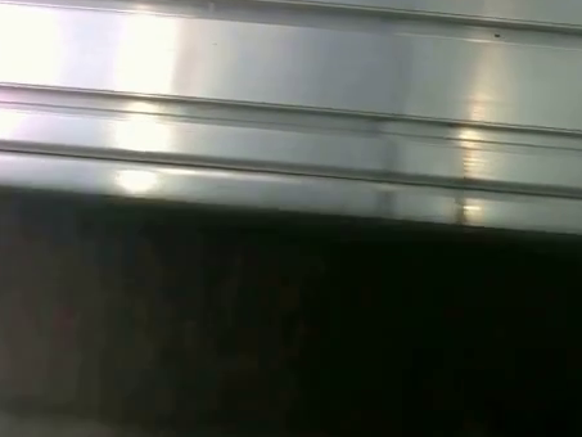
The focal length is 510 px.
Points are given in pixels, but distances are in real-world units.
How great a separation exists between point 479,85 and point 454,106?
1.3 centimetres

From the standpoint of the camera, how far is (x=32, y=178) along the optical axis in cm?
19.7

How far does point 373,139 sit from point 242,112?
55 mm

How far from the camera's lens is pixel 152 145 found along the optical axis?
0.20 meters

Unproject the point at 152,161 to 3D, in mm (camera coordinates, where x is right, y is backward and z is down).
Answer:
(-57, -206, -23)

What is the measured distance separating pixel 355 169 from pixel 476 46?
6.7 centimetres

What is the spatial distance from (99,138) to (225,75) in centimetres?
5.7

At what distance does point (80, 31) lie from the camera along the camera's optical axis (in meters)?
0.20

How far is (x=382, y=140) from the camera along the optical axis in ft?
0.69

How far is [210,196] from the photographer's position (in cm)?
20.0

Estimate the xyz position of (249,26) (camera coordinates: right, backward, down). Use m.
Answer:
(-0.016, -0.196, -0.075)

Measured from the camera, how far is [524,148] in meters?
0.21

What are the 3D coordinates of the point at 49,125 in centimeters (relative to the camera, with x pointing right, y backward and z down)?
(-9.7, -20.0, -3.7)

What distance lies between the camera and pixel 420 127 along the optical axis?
205 millimetres

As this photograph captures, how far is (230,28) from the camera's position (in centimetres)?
19.6

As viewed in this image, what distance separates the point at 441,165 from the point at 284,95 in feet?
0.23

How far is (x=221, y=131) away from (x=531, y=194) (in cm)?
12.8

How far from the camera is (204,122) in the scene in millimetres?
206
